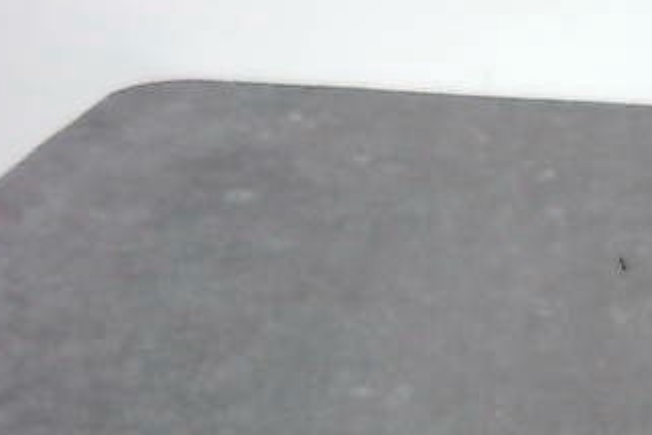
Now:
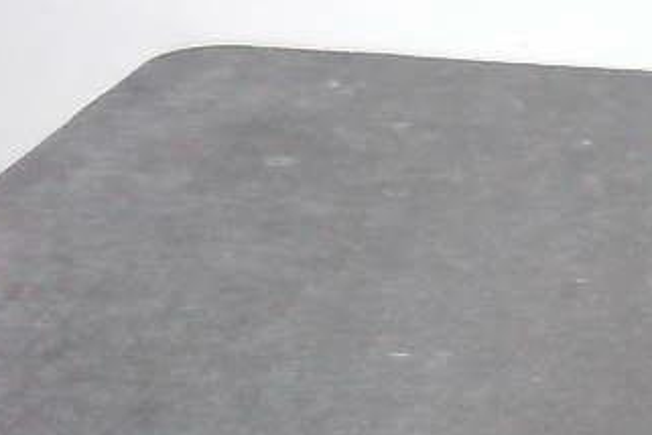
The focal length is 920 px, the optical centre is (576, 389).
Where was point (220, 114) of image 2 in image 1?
[180, 149]
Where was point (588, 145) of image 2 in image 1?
[550, 177]
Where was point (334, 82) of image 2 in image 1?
[296, 115]
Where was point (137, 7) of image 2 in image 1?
[95, 42]
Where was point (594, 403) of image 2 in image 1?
out of view
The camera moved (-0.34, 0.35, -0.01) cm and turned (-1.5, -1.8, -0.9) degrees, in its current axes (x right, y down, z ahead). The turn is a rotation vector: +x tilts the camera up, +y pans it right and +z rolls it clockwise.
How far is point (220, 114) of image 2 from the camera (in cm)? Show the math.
In image 1: (180, 149)
Lens distortion: small
Corrected for the turn = (180, 149) rotated by (1.5, 1.8, 0.9) degrees = (215, 120)
Parallax in y = 120 − 114 = 6 px, too small to triangulate
Estimated depth ≈ 57.8 cm
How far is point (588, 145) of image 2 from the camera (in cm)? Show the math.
In image 1: (550, 177)
Lens distortion: small
Corrected for the turn = (550, 177) rotated by (1.5, 1.8, 0.9) degrees = (582, 151)
Parallax in x = 582 − 588 = -6 px, too small to triangulate
Estimated depth ≈ 57.1 cm
